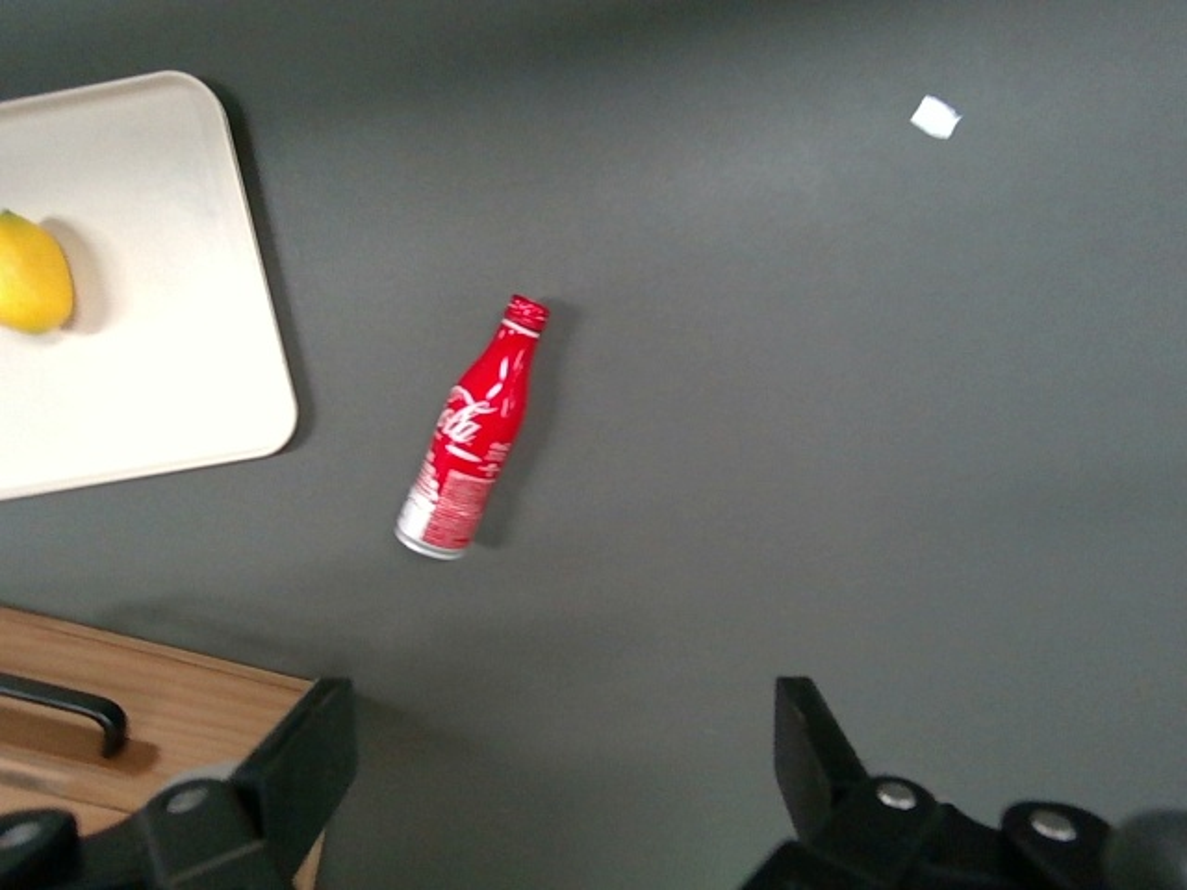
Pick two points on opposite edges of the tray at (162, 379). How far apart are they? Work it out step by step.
Actual span ≈ 27.4 cm
Opposite edges: (87, 88), (152, 474)
Span in pixels = sqrt((152 - 87)^2 + (474 - 88)^2) = 391 px
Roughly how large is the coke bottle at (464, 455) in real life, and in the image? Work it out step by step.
Actual span ≈ 18.7 cm
Opposite edges: (422, 554), (532, 300)
Span in pixels = sqrt((532 - 422)^2 + (554 - 300)^2) = 277 px
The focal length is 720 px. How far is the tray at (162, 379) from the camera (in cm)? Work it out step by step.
Distance = focal length * actual span / span in pixels = 720 * 27.4 / 391 = 50.5 cm
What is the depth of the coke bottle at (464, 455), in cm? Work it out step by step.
Distance = focal length * actual span / span in pixels = 720 * 18.7 / 277 = 48.6 cm
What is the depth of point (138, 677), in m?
0.51
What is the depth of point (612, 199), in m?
0.49
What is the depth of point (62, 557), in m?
0.55
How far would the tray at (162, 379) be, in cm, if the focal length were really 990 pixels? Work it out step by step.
Distance = focal length * actual span / span in pixels = 990 * 27.4 / 391 = 69.4 cm
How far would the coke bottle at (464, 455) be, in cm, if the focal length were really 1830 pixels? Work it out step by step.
Distance = focal length * actual span / span in pixels = 1830 * 18.7 / 277 = 123.5 cm
